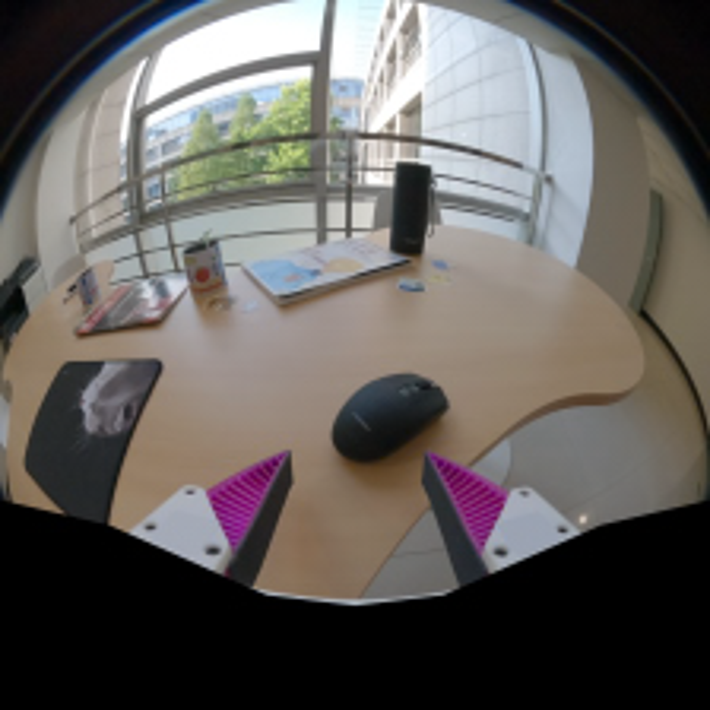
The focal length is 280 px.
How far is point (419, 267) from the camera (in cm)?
52.5
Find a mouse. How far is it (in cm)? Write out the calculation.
Position in the image: (381, 416)
Endpoints: (366, 388), (404, 439)
Apparent span = sqrt((404 - 366)**2 + (439 - 388)**2) = 64 px
Physical span ~ 5.1 cm
Depth = focal length * physical span / apparent span = 280 * 5.1 / 64 = 22.3 cm
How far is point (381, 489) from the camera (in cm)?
19.4
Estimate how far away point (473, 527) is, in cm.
7.9
